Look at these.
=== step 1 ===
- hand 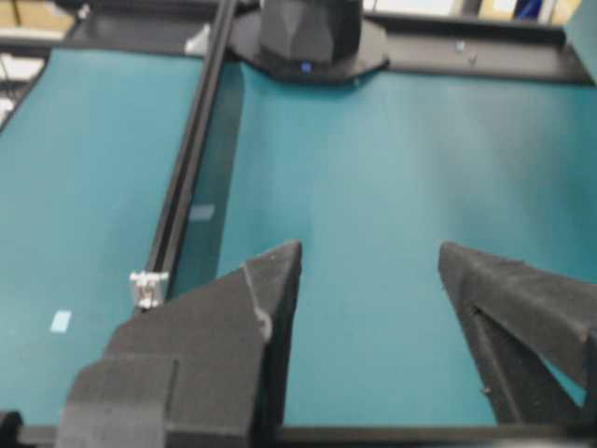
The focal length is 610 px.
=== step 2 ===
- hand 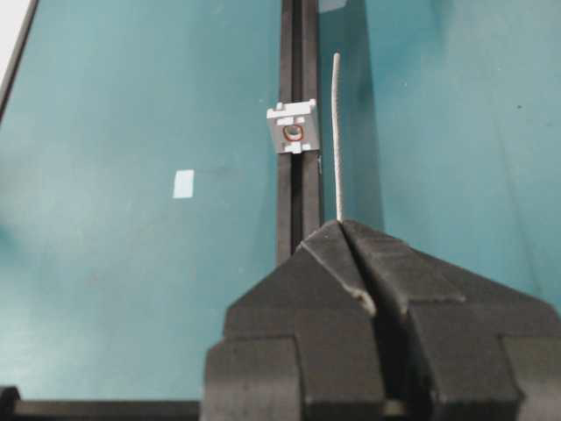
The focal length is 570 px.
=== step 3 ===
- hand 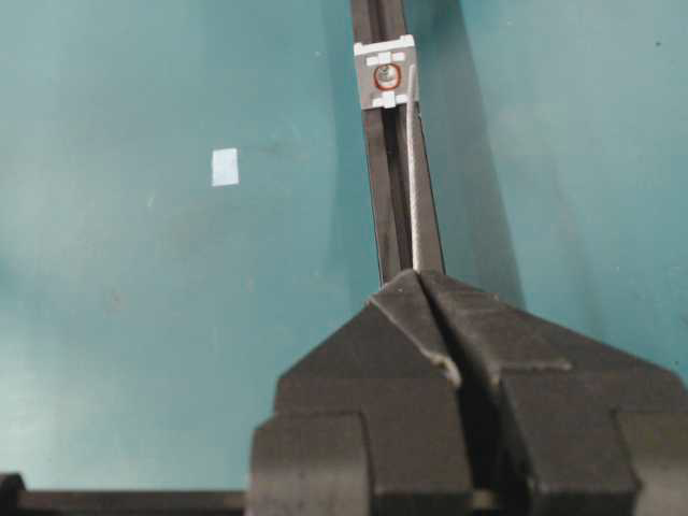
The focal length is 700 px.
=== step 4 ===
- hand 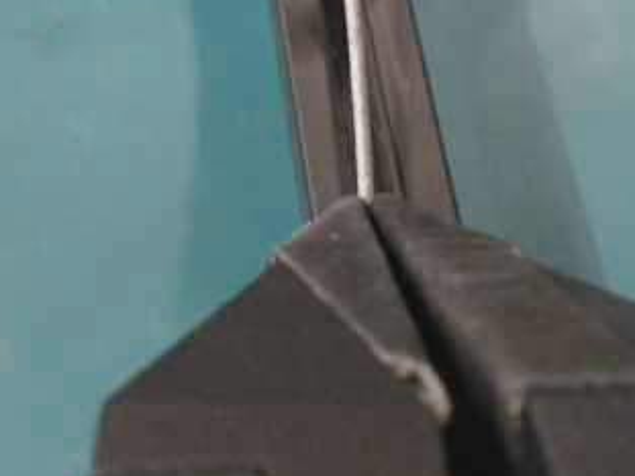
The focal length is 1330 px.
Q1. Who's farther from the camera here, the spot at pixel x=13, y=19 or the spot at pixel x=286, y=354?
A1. the spot at pixel x=13, y=19

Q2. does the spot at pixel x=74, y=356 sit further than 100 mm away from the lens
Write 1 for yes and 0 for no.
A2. 1

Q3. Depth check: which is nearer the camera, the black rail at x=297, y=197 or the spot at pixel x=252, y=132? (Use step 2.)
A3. the black rail at x=297, y=197

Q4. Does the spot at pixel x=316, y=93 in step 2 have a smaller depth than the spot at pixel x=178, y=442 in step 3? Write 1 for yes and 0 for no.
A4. 0

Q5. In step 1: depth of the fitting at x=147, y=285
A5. 394 mm

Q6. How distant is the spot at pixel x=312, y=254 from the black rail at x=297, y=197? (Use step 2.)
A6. 138 mm

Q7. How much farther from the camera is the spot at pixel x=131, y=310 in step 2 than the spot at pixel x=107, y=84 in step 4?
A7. 48 mm

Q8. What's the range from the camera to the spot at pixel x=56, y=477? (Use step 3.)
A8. 235 mm

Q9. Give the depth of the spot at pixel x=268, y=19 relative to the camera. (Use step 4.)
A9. 240 mm

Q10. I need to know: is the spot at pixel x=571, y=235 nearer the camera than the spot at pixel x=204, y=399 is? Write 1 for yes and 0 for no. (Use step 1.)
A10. 0

